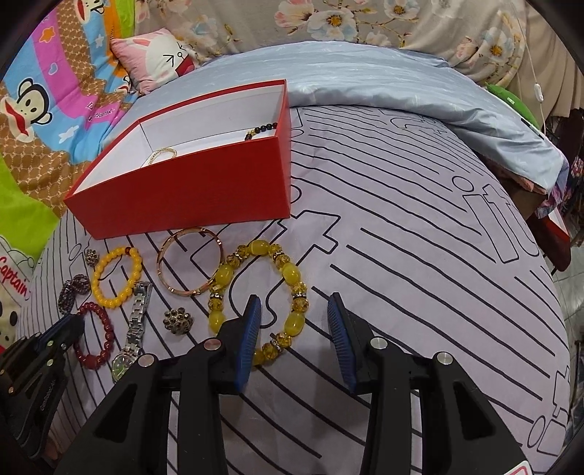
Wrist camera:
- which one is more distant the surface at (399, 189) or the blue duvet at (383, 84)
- It's the blue duvet at (383, 84).
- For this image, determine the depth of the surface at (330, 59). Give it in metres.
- Maybe 0.510 metres.
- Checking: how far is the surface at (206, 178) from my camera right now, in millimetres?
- It's about 134 millimetres away.
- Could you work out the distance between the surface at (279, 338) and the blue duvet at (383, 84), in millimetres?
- ~419 millimetres
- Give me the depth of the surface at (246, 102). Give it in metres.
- It's 0.246 metres away.
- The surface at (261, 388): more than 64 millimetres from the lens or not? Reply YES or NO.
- YES.
